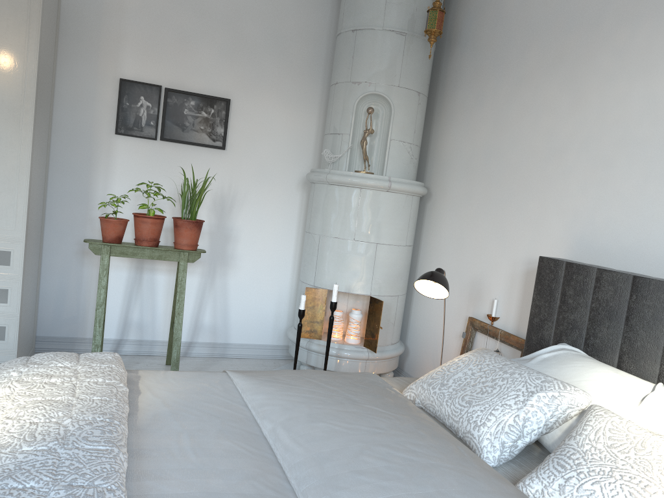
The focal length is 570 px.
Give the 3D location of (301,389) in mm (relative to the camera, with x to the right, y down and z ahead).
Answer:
(-91, 391, 1731)

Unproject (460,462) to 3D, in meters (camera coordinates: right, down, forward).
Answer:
(0.30, 0.47, 1.34)

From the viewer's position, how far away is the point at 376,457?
50.8 inches

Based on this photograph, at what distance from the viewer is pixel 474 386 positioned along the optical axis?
5.67 ft

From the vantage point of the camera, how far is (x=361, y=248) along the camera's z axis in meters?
3.41

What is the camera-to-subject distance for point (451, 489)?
119 cm

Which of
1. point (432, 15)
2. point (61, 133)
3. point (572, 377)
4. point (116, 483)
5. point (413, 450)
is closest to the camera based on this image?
point (116, 483)

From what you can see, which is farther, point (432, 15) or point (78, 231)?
point (78, 231)

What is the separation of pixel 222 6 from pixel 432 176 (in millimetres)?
1742

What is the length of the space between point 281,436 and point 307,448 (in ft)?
0.35

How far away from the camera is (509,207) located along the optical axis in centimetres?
296

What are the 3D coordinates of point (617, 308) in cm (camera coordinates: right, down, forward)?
(102, 17, 206)

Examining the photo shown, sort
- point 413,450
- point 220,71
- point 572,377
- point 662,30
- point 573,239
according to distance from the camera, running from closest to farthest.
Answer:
point 413,450 → point 572,377 → point 662,30 → point 573,239 → point 220,71

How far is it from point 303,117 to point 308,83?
23 cm

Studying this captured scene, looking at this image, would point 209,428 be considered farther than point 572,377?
No

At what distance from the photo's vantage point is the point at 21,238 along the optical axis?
2843 mm

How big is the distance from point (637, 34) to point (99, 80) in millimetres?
2923

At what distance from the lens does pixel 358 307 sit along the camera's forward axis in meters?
3.68

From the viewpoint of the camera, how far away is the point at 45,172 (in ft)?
10.9

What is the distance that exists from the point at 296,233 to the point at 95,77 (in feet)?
5.28

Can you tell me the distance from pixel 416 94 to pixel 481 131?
47 cm

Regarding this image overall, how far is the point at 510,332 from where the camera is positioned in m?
2.87
